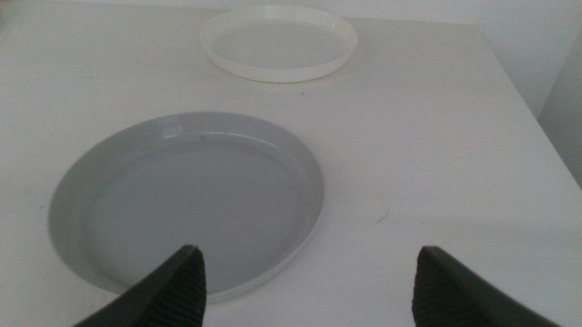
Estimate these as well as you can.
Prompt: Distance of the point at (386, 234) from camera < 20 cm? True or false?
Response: false

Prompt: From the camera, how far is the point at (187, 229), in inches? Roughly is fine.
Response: 11 in

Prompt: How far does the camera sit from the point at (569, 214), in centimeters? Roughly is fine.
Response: 30 cm

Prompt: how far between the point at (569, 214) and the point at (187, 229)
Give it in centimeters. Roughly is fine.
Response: 27 cm

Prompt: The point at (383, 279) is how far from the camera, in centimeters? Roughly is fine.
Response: 25 cm

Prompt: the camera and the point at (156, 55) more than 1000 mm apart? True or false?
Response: false

